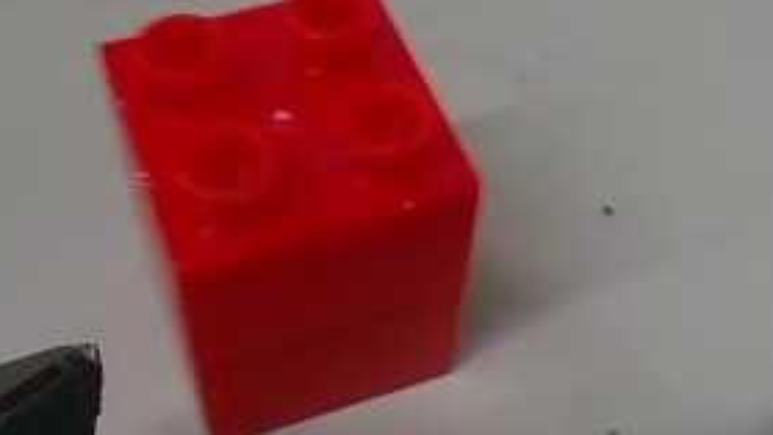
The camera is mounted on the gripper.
### Checking: how far is the red cube at (306, 178) from my camera right now? No need to be exact.
Approx. 4 inches.

### Is the red cube at (306, 178) small enough across to fit a 3 inches opening? Reply YES or NO.
YES.

